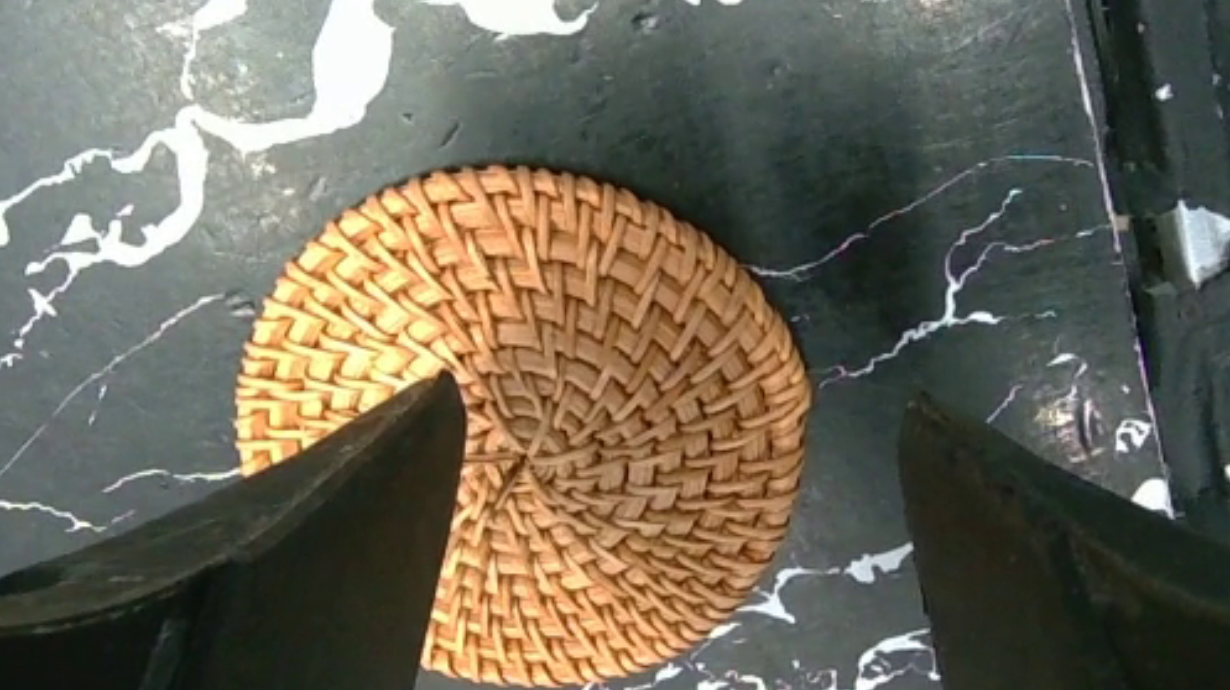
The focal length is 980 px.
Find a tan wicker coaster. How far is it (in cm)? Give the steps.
Pixel: (624, 367)
Endpoints: (345, 214), (726, 616)
Size in pixels = √((726 - 345)² + (616 - 214)²) = 554 px
Real size ≈ 9.6 cm
Distance from the camera = focal length × real size / size in pixels = 980 × 9.6 / 554 = 17.0 cm
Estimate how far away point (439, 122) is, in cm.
15.2
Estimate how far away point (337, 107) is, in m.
0.15
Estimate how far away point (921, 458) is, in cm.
13.7
